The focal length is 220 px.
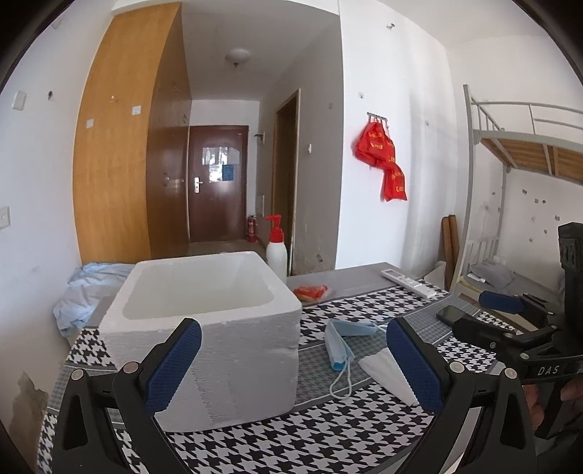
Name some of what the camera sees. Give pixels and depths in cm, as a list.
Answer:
- pleated light-blue face mask (340, 339): 32.5 cm
- thick-walled white styrofoam box (204, 321): 15.6 cm
- white pleated face mask (386, 372): 28.5 cm
- black-and-white houndstooth tablecloth (291, 441): 18.9 cm

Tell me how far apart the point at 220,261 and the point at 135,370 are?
0.810ft

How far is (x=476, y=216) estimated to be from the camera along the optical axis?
5.791ft

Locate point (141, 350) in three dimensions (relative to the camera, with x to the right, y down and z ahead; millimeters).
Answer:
(-119, 76, 135)

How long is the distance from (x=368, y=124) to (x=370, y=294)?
1.374 m

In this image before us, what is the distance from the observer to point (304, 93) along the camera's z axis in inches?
70.54

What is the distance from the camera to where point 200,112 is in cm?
301.9

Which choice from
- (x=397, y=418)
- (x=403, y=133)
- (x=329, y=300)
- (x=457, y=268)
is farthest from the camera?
(x=403, y=133)

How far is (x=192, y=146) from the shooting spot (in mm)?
3174

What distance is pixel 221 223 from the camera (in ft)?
12.321

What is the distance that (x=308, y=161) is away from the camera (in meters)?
1.875

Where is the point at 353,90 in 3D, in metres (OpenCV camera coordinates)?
(0.433, -1.167, 1.259)

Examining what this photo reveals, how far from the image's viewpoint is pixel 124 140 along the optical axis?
94.2 cm

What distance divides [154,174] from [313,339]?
1.515 meters

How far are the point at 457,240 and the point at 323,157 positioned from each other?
174.1cm

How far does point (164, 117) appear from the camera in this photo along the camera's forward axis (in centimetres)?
133.5

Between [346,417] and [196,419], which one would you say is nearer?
[196,419]

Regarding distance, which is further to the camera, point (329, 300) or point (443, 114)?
point (443, 114)
